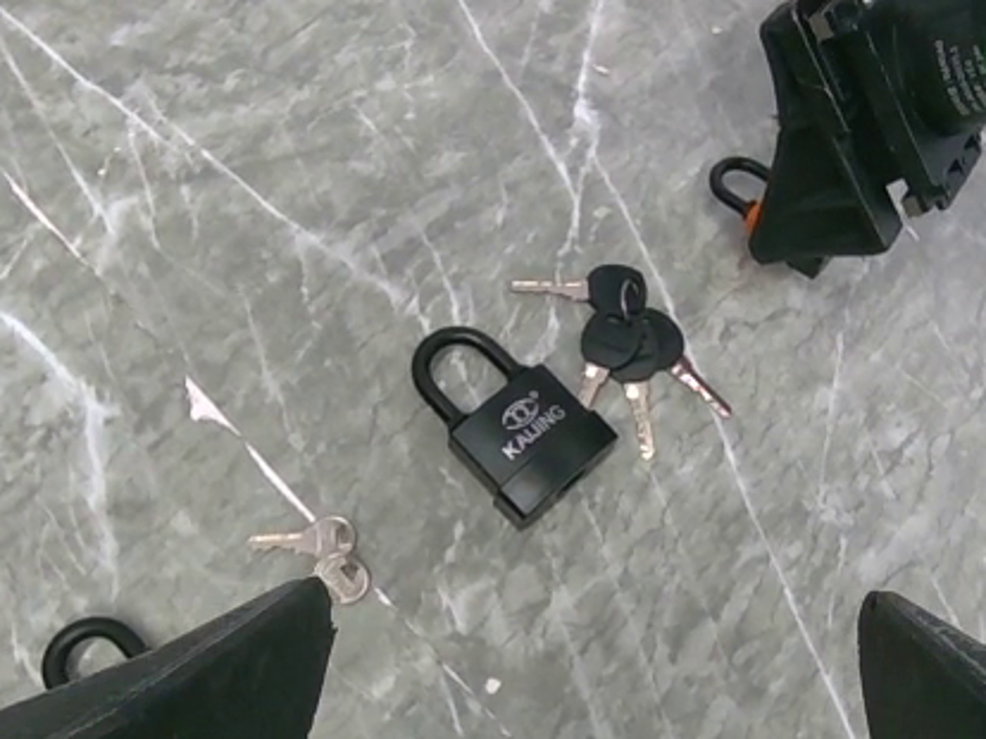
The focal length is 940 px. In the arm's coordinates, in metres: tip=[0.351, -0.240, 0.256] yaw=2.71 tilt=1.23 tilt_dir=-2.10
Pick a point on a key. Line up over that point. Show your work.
Key: at (329, 537)
Going straight down, the gripper lands at: (450, 735)
Offset right in the picture ≈ -0.054 m
Offset up in the picture ≈ 0.074 m
Picture right, in the arm's axes = (cos(yaw), sin(yaw)) = (cos(2.71), sin(2.71)) = (-0.908, 0.418)
Picture up, in the arm's axes = (-sin(yaw), cos(yaw)) = (-0.418, -0.908)
Move = offset right × picture right + offset up × picture up = -0.054 × (-0.908, 0.418) + 0.074 × (-0.418, -0.908) = (0.018, -0.090) m
New position = tip + move = (0.351, -0.240) + (0.018, -0.090) = (0.369, -0.330) m
Length of the move = √(0.018² + (-0.090)²) = 0.092 m
Lined up to begin with (within 0.02 m)? 0.092 ≥ 0.02, so no
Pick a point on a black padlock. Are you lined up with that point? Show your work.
Black padlock: at (529, 442)
Going straight down, the gripper lands at: (450, 735)
Offset right in the picture ≈ 0.020 m
Offset up in the picture ≈ 0.115 m
Picture right, in the arm's axes = (cos(yaw), sin(yaw)) = (cos(2.71), sin(2.71)) = (-0.908, 0.418)
Picture up, in the arm's axes = (-sin(yaw), cos(yaw)) = (-0.418, -0.908)
Move = offset right × picture right + offset up × picture up = 0.020 × (-0.908, 0.418) + 0.115 × (-0.418, -0.908) = (-0.066, -0.096) m
New position = tip + move = (0.351, -0.240) + (-0.066, -0.096) = (0.285, -0.336) m
Length of the move = √((-0.066)² + (-0.096)²) = 0.116 m
Lined up (within 0.02 m)? 0.116 ≥ 0.02, so no
